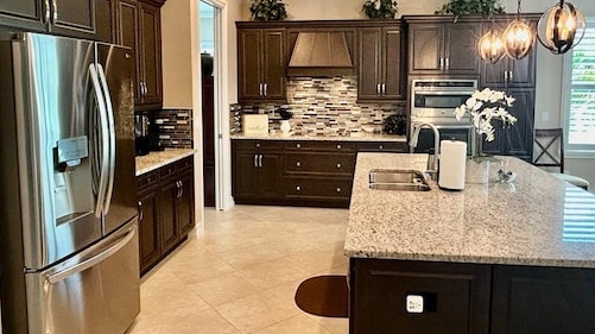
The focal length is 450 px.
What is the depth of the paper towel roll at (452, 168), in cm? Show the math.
Opposite edges: (454, 140), (451, 191)
Actual size ~ 29.2 cm
Size in the image = sqrt((454 - 451)**2 + (191 - 140)**2) = 51 px
Depth = focal length * actual size / size in the image = 450 * 29.2 / 51 = 257.6 cm
